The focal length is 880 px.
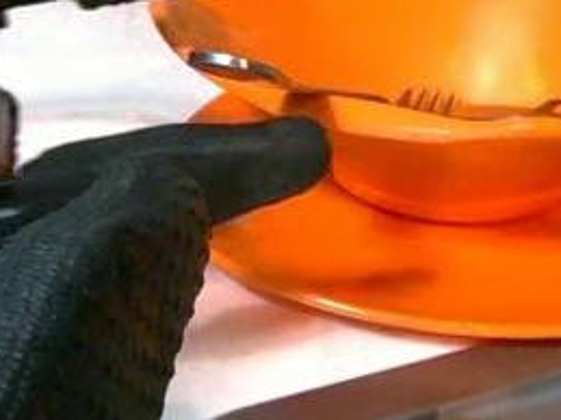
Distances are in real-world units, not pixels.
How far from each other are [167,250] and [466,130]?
0.12 metres

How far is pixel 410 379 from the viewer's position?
8.56 inches

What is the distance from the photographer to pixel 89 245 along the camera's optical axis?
3.14 inches

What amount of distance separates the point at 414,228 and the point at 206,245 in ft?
0.56

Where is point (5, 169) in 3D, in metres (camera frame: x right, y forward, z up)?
(-0.058, 0.198, 0.009)

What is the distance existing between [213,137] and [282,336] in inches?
3.25

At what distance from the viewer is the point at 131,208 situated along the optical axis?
87mm

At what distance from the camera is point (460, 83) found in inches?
13.53

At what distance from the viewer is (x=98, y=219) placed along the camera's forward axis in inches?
3.29

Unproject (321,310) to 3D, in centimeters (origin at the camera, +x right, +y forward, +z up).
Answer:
(1.2, 24.5, -2.8)

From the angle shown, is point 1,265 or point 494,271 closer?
point 1,265

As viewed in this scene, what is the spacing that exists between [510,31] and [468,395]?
7.15 inches

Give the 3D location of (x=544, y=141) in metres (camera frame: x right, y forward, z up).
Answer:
(0.063, 0.200, 0.016)

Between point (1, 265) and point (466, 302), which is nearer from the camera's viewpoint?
point (1, 265)

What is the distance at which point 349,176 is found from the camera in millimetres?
255

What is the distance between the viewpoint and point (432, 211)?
25.4 cm

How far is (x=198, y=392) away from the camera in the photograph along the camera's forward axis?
0.730 ft

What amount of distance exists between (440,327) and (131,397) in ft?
0.49

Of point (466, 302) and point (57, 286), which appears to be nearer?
point (57, 286)

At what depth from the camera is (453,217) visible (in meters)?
0.26

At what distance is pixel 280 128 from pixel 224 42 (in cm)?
5.8
